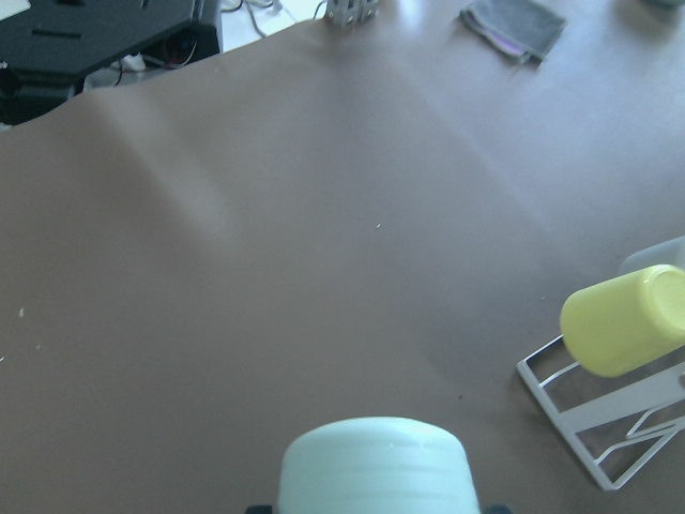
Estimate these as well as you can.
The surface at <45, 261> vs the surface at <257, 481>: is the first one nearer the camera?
no
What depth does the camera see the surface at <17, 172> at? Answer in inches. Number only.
20.9
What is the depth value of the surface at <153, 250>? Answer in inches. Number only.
20.2
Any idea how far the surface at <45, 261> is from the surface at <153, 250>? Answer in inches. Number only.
3.9
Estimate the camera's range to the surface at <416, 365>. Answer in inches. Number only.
19.8
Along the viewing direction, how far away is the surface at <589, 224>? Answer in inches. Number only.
25.7
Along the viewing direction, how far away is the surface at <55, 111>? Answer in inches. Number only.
22.9
